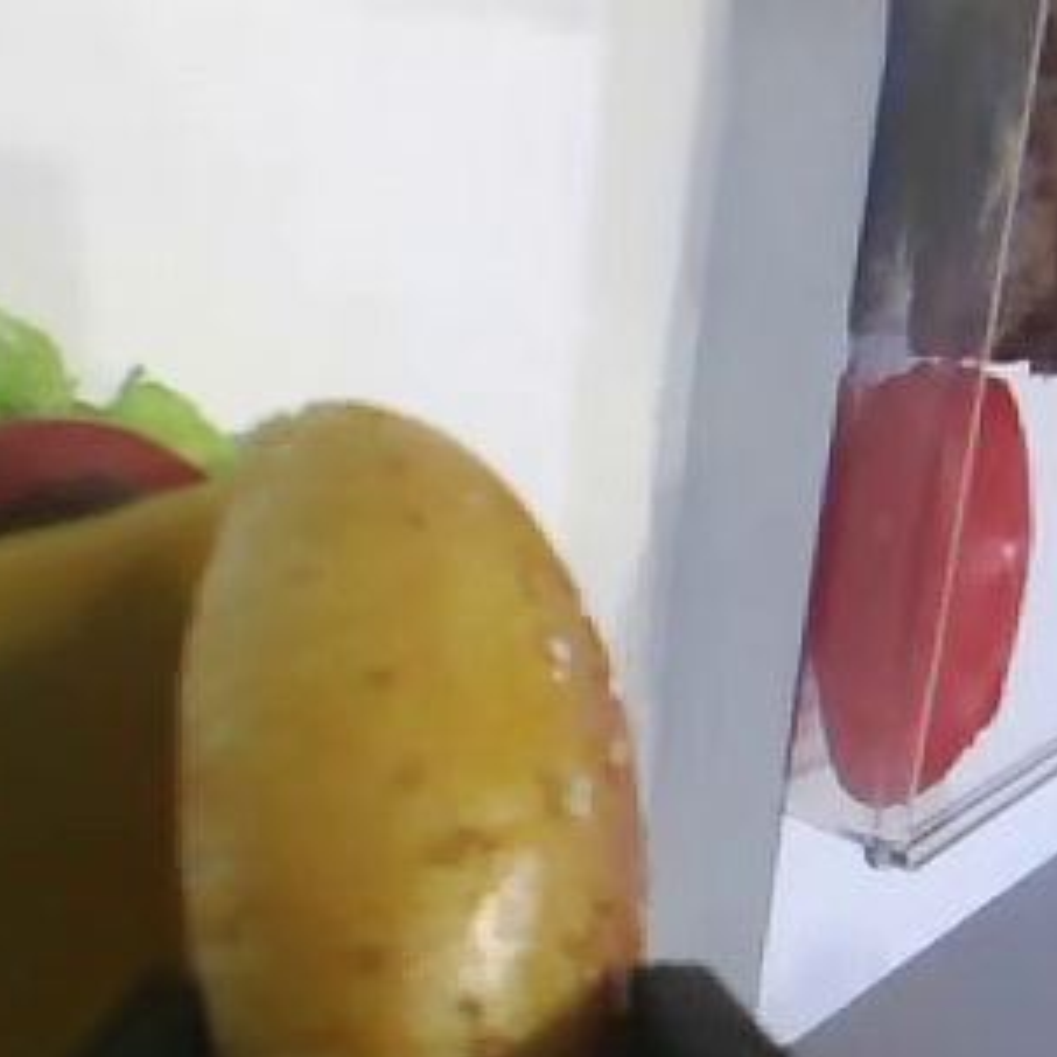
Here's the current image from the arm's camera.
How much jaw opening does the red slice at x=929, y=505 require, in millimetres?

39 millimetres

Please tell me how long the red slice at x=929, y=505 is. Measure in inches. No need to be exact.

3 inches

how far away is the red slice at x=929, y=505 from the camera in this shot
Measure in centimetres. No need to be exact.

29 centimetres

